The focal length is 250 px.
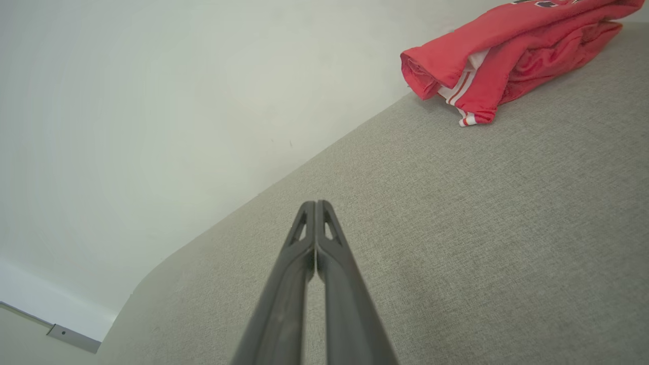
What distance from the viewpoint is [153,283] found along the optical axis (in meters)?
0.55

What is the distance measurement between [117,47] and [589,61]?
0.80m

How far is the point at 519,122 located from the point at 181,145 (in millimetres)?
706

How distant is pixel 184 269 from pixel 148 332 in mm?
115

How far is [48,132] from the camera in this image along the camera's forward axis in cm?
61.5

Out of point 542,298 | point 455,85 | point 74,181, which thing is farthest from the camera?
point 74,181

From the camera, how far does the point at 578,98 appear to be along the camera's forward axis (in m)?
0.21

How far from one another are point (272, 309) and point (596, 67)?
1.174 feet

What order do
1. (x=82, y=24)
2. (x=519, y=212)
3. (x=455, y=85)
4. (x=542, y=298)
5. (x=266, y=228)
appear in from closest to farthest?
(x=542, y=298) → (x=519, y=212) → (x=455, y=85) → (x=266, y=228) → (x=82, y=24)

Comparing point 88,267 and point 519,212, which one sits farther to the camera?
point 88,267

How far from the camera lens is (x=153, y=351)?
1.116 ft

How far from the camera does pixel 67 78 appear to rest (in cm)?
54.8

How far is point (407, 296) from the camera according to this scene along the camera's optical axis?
7.39 inches

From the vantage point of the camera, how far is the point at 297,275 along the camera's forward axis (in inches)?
2.89

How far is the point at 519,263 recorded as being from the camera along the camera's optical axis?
0.16 meters

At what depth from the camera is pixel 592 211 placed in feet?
0.50

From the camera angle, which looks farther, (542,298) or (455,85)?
(455,85)

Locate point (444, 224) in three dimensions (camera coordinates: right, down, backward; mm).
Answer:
(99, 20, -207)

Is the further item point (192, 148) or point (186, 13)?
point (192, 148)

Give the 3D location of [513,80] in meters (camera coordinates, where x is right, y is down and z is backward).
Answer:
(0.189, -0.121, -0.244)

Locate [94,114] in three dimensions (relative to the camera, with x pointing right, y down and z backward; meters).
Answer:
(-0.580, -0.216, -0.598)

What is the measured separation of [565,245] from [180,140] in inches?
29.38

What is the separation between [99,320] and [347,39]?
59.00 inches
